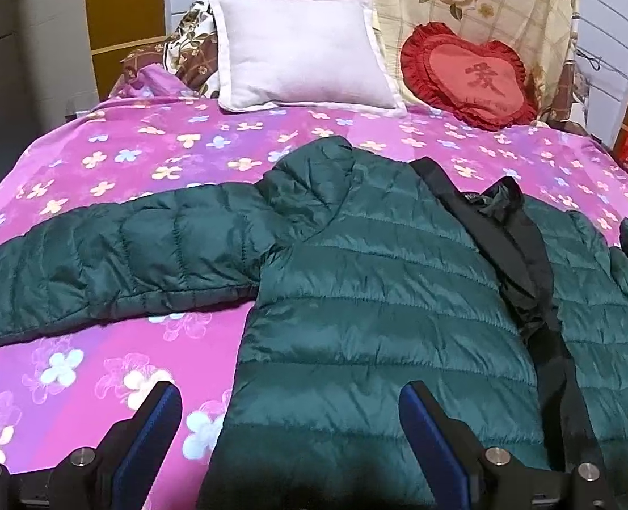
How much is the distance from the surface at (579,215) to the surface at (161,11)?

About 1312 millimeters

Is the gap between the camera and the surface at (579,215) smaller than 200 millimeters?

No

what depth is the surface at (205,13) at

About 812 millimeters

